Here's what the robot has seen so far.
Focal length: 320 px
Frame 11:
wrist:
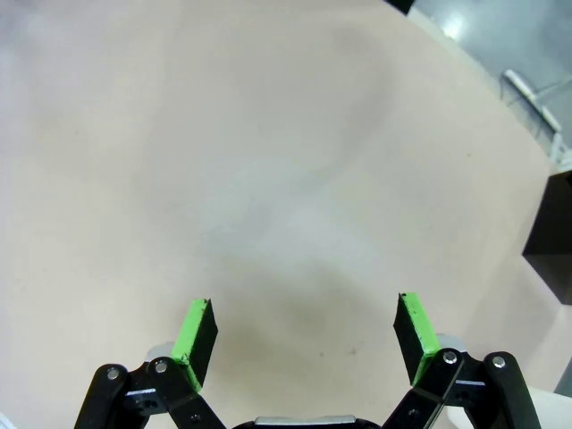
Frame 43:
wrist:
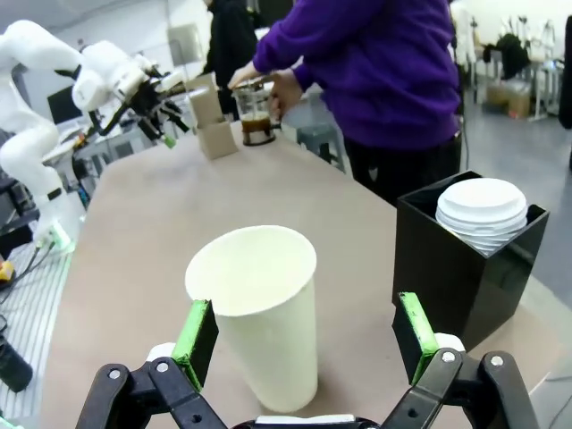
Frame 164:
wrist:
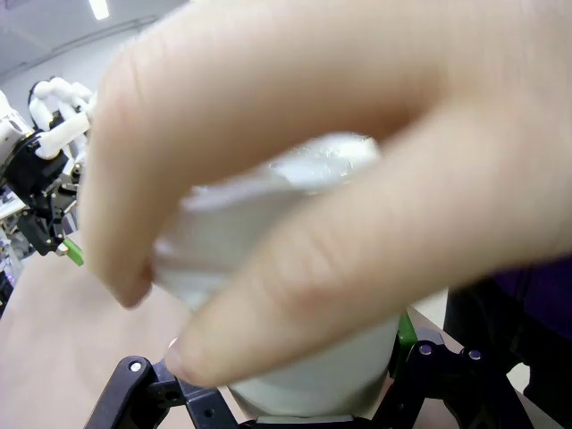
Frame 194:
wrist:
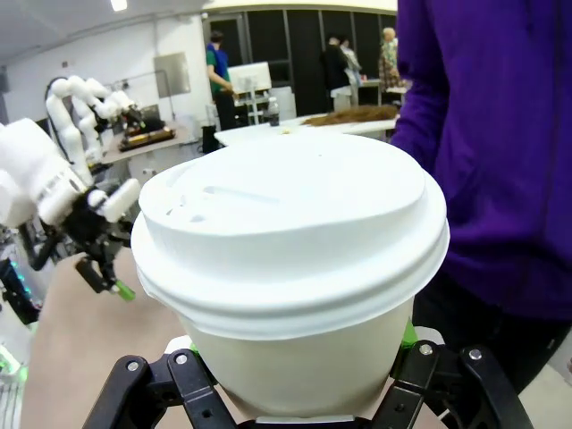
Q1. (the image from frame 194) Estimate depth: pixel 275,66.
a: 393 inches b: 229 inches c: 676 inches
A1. b

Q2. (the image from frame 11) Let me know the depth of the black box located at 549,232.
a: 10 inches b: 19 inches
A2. a

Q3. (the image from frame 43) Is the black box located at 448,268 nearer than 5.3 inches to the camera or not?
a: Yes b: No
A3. b

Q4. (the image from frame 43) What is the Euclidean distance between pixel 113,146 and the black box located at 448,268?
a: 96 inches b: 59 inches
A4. a

